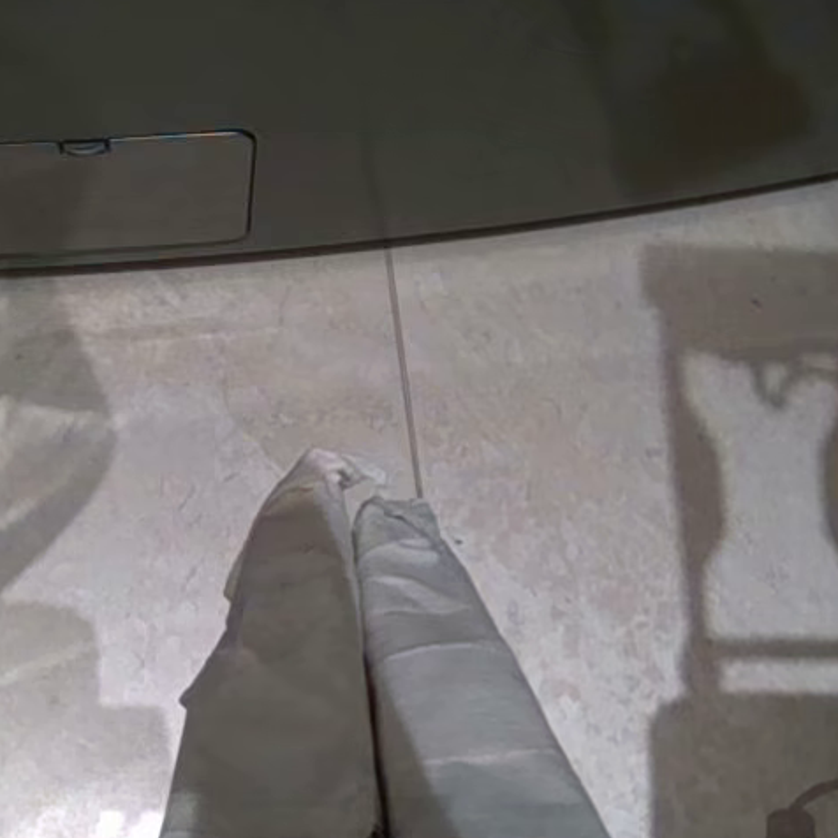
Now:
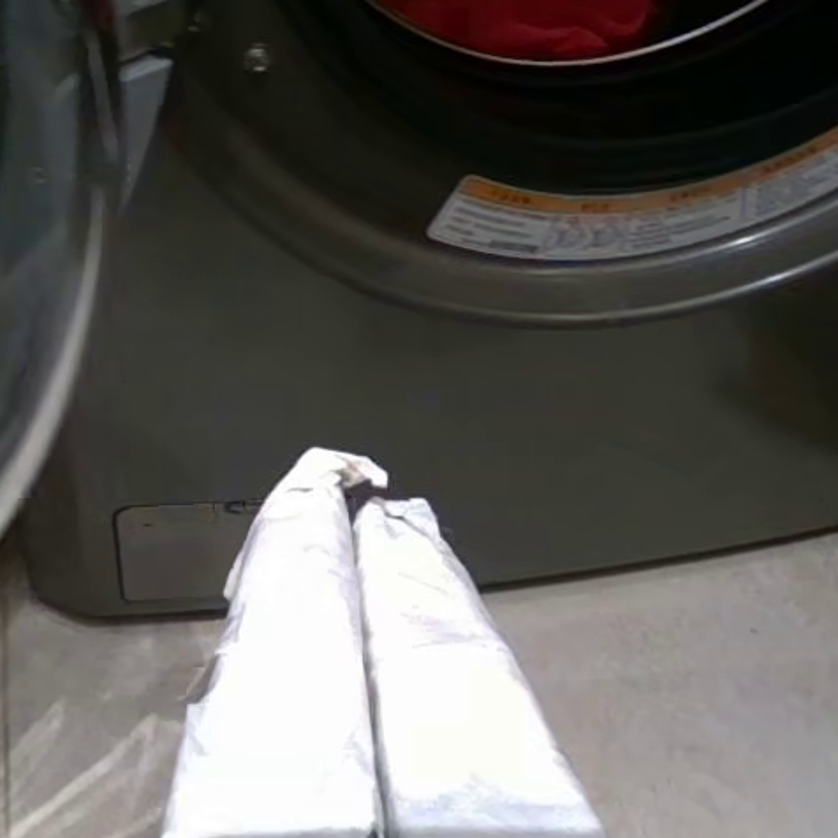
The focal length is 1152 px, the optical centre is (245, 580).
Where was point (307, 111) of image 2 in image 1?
out of view
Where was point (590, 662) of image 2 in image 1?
[544, 339]
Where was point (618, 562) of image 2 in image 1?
[598, 208]
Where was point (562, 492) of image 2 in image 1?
[522, 124]
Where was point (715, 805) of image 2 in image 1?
[668, 521]
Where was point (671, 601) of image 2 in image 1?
[659, 258]
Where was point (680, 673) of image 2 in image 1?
[654, 354]
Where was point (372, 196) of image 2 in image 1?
out of view
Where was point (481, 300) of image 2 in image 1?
out of view
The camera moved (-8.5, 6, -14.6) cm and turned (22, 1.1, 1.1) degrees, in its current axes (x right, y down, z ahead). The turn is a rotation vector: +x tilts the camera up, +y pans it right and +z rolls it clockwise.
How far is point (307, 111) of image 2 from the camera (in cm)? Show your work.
Same point in image 1: out of view, so can't triangulate
Depth ≈ 52.6 cm
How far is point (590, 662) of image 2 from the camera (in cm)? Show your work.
Same point in image 1: (544, 339)
Lens distortion: small
Without the rotation = (544, 339) rotated by (-22, -1.1, -1.1) degrees = (518, 782)
Disparity in y = 782 - 662 = 120 px
Pixels from centre = 782 - 580 = 202 px
Depth = (focal length × move down - pixels from centre × move ahead) / disparity = (1152 × 6 - 202 × (-14.6)) / 120 = (6912 - (-2949.2)) / 120 = 9861.2 / 120 = 82.2 cm
